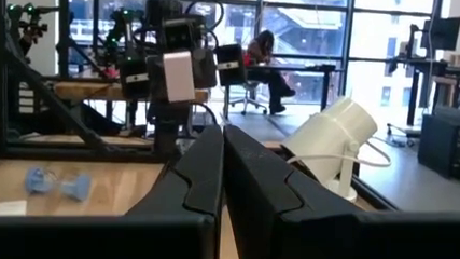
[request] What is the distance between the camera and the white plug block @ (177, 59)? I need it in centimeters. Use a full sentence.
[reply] The white plug block @ (177, 59) appears at a camera distance of 45.8 cm.
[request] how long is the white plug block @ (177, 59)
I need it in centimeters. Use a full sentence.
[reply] From one end to the other, the white plug block @ (177, 59) is roughly 6.3 cm.
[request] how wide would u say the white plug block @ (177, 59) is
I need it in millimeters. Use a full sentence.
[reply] The width across the white plug block @ (177, 59) works out to 37 mm.
